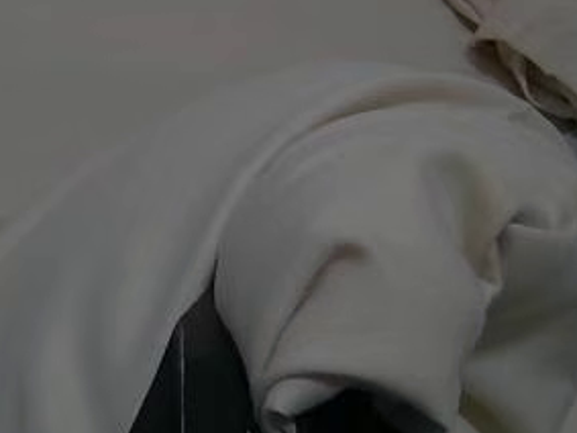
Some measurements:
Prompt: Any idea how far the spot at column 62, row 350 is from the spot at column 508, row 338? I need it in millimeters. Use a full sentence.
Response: The 3D distance between the spot at column 62, row 350 and the spot at column 508, row 338 comes to 63 millimeters.

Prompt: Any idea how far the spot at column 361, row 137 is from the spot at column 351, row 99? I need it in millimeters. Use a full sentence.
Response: The 3D distance between the spot at column 361, row 137 and the spot at column 351, row 99 comes to 20 millimeters.

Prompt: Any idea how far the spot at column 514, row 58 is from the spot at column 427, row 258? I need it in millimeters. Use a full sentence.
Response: The 3D distance between the spot at column 514, row 58 and the spot at column 427, row 258 comes to 679 millimeters.

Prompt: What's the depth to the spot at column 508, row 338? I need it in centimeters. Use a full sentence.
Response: The distance from the camera to the spot at column 508, row 338 is 11.6 centimeters.

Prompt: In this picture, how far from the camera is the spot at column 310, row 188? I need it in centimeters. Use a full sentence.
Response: The range from the camera to the spot at column 310, row 188 is 9.9 centimeters.

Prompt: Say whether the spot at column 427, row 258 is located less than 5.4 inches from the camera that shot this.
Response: yes

